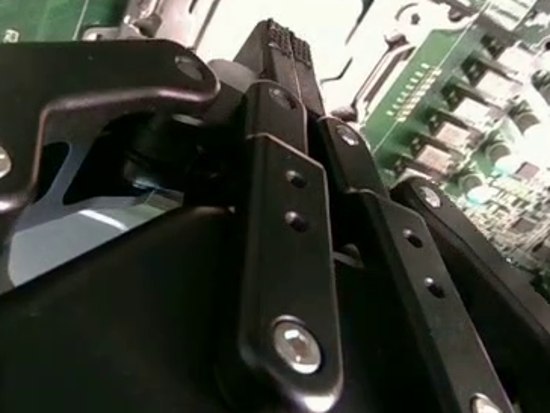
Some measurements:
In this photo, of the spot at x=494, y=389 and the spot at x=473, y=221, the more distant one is the spot at x=473, y=221.
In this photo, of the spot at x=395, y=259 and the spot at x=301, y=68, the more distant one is the spot at x=301, y=68.
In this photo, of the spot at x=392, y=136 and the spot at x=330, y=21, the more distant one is the spot at x=392, y=136.
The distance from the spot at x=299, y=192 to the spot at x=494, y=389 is 4cm.
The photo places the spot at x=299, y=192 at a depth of 10cm.
